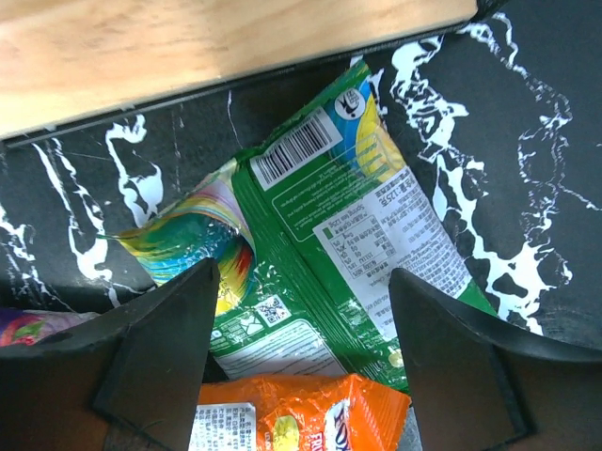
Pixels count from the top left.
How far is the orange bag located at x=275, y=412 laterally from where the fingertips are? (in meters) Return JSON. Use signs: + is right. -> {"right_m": -0.011}
